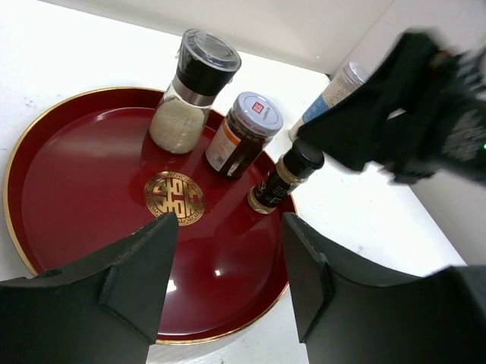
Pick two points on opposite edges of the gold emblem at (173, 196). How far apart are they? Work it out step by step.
Real span ≈ 6.9 cm
Edges: (145, 185), (204, 208)
Span in pixels = √((204 - 145)² + (208 - 185)²) = 63 px
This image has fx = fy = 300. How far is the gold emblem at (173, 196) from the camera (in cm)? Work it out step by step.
Depth = focal length · real span / span in pixels = 300 · 6.9 / 63 = 32.9 cm
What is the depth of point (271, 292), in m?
0.307
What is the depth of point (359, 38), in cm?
76.7
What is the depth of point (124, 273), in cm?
8.4
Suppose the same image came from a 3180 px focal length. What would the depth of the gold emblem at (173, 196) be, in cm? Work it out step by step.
Depth = focal length · real span / span in pixels = 3180 · 6.9 / 63 = 348.3 cm
